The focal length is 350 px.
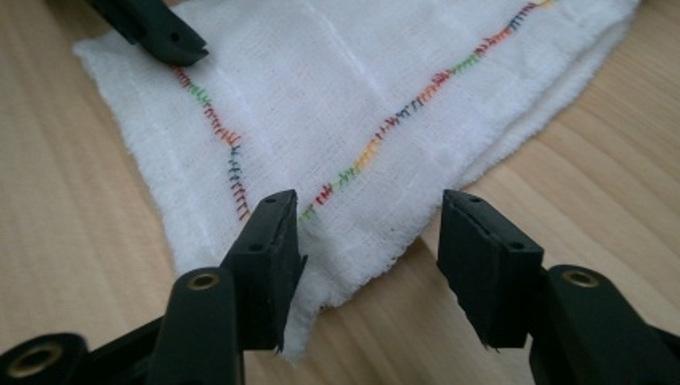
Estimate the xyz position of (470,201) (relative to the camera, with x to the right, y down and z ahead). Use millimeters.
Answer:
(32, 2, 86)

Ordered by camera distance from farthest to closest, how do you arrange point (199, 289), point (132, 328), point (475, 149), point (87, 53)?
point (87, 53) → point (475, 149) → point (132, 328) → point (199, 289)

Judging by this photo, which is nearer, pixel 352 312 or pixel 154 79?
pixel 352 312

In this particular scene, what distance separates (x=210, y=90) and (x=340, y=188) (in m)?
0.073

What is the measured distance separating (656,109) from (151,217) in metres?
0.197

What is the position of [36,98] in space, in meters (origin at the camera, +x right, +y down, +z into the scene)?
(-0.120, -0.037, 0.137)

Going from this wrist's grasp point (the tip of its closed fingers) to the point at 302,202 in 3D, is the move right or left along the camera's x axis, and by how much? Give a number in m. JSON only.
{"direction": "left", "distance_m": 0.020}

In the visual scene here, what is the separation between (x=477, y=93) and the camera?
13.6 centimetres

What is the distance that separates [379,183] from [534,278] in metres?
0.053

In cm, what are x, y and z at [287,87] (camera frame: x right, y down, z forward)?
(-2.0, -4.1, 13.8)

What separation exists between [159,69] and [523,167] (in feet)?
0.487

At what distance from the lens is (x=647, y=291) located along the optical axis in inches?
4.29

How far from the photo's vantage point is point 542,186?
0.407ft

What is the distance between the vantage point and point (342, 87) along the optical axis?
136mm

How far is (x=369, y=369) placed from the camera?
9.9 centimetres

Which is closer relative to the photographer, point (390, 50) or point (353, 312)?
point (353, 312)

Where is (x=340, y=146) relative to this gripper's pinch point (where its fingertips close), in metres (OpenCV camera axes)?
(-0.008, -0.021, 0.001)

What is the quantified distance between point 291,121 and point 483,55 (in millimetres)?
84

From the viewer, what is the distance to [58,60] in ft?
0.480

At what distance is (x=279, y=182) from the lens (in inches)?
4.20

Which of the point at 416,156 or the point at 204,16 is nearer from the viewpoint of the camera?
the point at 416,156

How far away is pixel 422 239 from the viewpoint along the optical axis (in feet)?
0.371

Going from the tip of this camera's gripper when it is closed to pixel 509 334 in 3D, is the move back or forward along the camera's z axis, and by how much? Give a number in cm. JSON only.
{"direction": "back", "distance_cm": 4.3}

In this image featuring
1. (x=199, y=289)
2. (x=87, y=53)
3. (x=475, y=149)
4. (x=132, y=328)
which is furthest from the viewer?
(x=87, y=53)

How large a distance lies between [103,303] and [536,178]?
0.490 ft

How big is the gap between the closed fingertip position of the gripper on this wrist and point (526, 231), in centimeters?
5.5

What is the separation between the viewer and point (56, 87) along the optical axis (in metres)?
0.140
